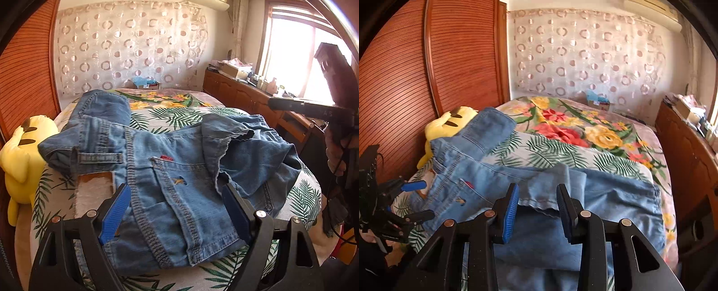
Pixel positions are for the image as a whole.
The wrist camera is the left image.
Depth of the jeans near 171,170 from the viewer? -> About 18.6 cm.
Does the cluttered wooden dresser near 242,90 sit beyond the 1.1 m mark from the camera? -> Yes.
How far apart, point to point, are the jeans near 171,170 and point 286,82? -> About 195.9 cm.
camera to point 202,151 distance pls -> About 22.8 cm.
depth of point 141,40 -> About 139.1 cm.
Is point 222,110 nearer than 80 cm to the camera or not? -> Yes.
